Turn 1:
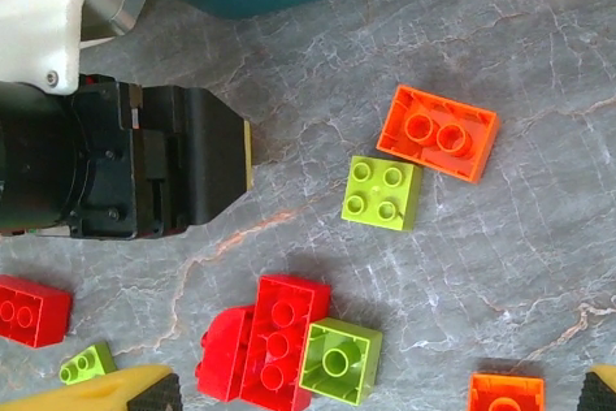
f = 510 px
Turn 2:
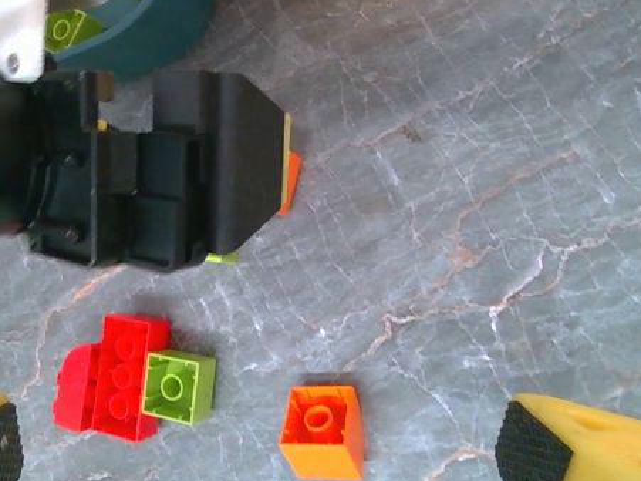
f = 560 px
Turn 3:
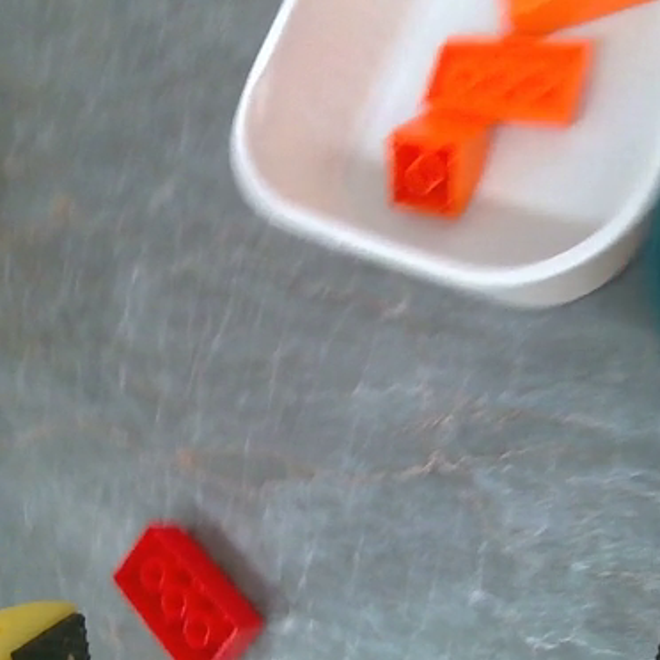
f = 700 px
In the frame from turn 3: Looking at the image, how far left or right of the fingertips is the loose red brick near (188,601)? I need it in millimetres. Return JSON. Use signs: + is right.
{"right_mm": -75}
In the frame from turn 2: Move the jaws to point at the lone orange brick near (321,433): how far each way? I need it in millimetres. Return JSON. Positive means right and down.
{"right_mm": 30, "down_mm": 129}
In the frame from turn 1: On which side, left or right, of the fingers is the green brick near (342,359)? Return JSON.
{"value": "left"}
